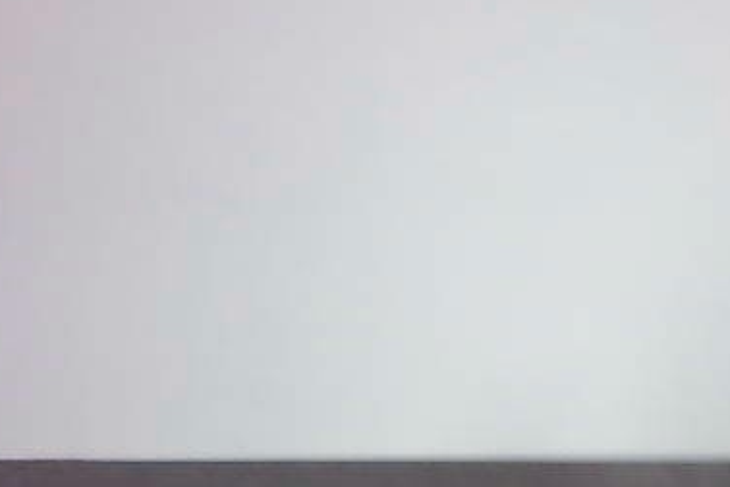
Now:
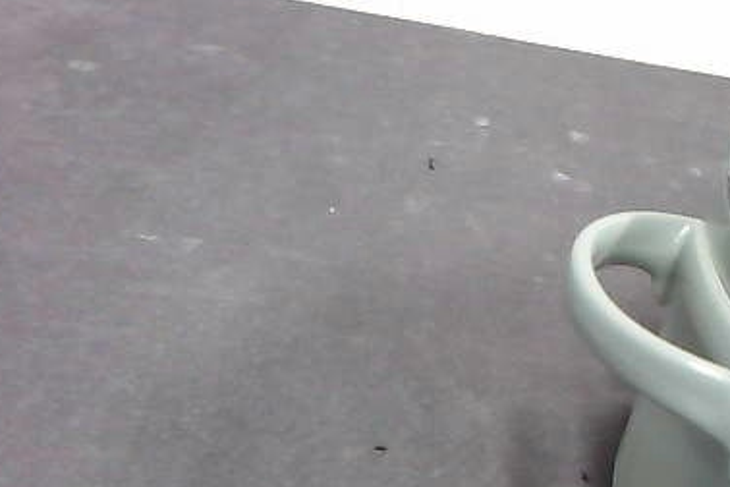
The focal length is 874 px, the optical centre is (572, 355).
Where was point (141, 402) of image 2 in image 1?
out of view
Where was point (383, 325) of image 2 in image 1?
out of view
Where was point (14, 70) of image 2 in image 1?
out of view
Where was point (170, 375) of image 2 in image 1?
out of view
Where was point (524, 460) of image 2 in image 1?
out of view
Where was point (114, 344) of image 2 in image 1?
out of view
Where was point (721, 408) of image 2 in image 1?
out of view
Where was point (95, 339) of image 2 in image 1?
out of view
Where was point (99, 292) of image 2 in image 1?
out of view
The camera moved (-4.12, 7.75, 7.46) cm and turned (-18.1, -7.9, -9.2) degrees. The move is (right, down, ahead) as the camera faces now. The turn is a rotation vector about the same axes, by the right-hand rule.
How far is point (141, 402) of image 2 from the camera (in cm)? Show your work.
Match in image 1: out of view, so can't triangulate
Depth ≈ 30.4 cm
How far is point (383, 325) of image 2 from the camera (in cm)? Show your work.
Match in image 1: out of view, so can't triangulate
Depth ≈ 36.9 cm
